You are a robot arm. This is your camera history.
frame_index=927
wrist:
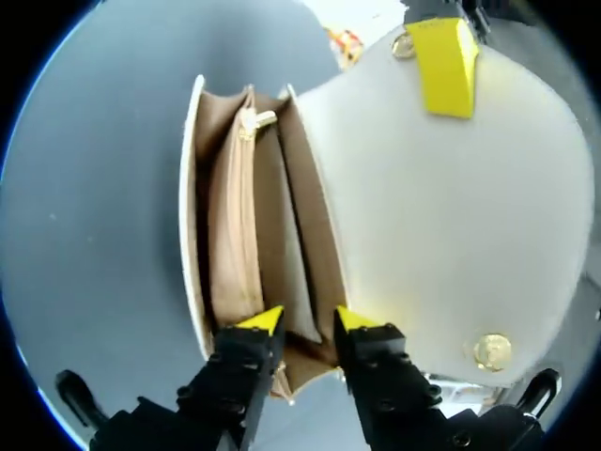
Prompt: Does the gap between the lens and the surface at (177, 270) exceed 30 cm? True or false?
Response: false

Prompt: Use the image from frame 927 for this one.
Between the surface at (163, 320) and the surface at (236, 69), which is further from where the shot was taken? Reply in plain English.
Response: The more distant is the surface at (236, 69).

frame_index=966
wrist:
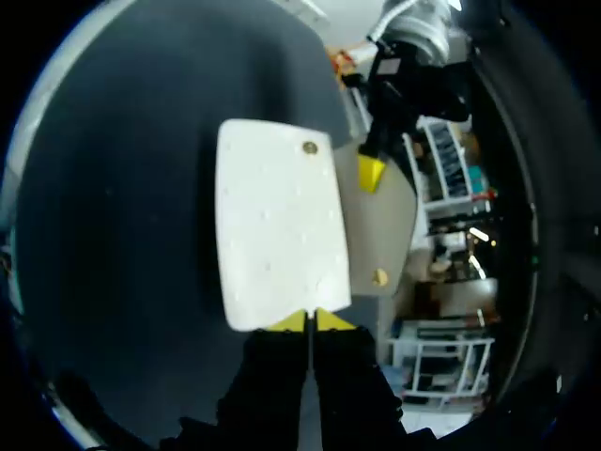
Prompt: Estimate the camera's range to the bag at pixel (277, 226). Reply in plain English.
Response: The depth is 17.8 cm.

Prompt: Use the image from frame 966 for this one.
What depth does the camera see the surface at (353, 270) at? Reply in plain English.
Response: Close to 22.6 cm.

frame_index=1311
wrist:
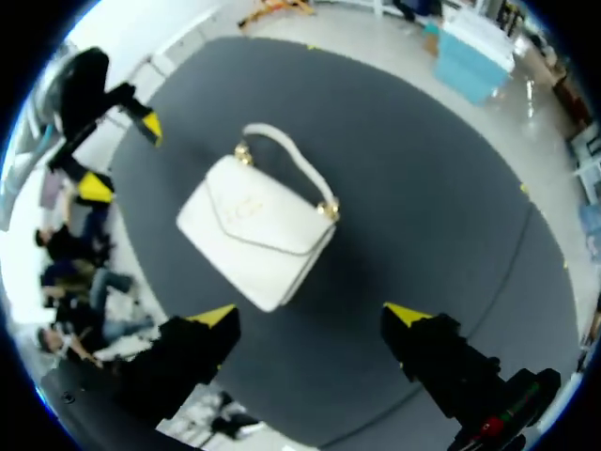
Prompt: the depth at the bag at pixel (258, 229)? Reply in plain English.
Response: That's 23.0 cm.

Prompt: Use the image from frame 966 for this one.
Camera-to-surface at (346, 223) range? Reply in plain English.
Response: That's 23.3 cm.

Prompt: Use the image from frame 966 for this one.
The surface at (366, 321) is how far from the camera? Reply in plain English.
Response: 47.0 cm, roughly.

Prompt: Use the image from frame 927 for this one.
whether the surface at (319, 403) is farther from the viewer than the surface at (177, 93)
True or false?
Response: true

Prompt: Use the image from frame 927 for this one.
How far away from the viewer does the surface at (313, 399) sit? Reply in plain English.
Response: 26.3 cm or so.

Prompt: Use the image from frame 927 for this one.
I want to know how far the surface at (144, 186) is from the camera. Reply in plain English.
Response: Depth: 13.6 cm.

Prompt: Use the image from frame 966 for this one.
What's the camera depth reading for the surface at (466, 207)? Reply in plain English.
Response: About 213.6 cm from the camera.

